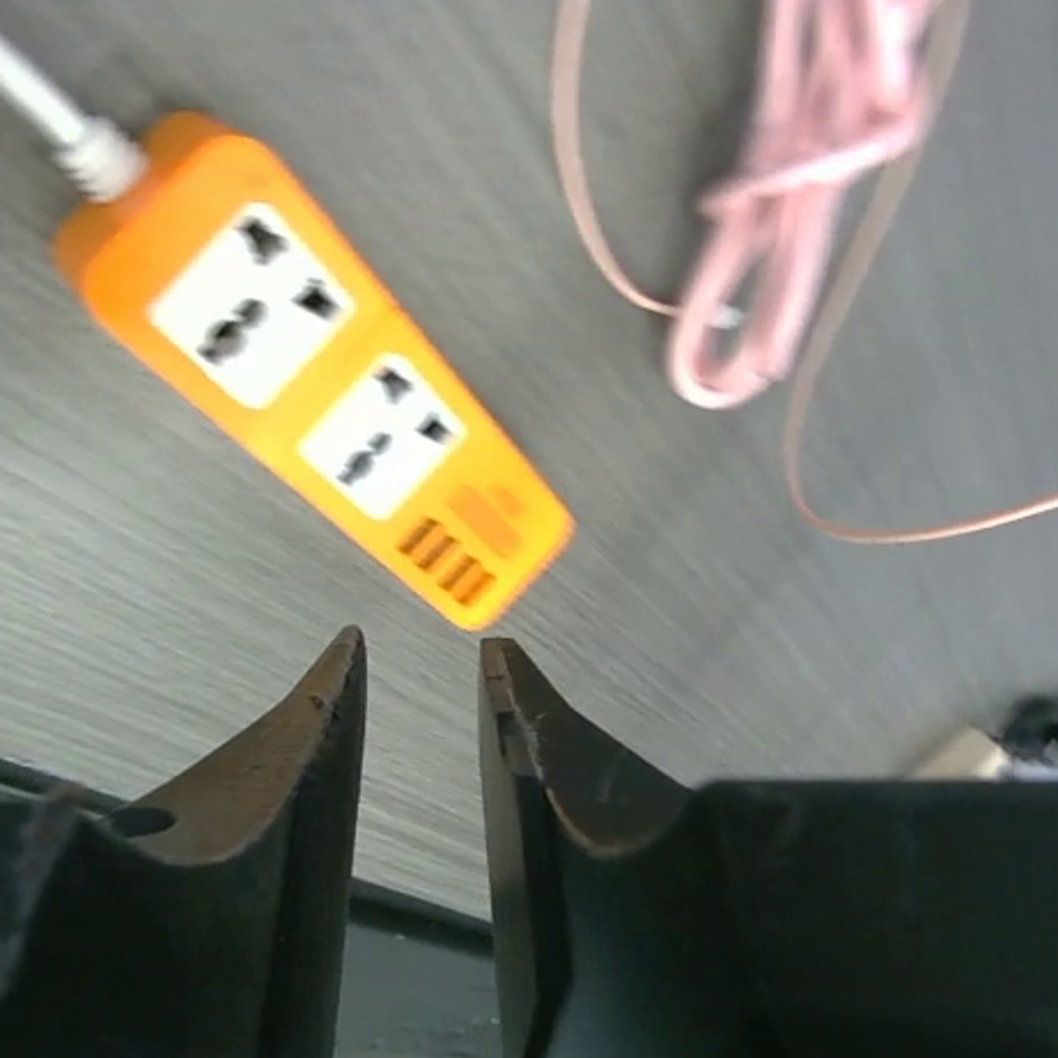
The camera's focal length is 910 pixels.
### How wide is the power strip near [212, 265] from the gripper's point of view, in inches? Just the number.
1.8

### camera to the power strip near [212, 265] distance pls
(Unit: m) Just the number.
0.181

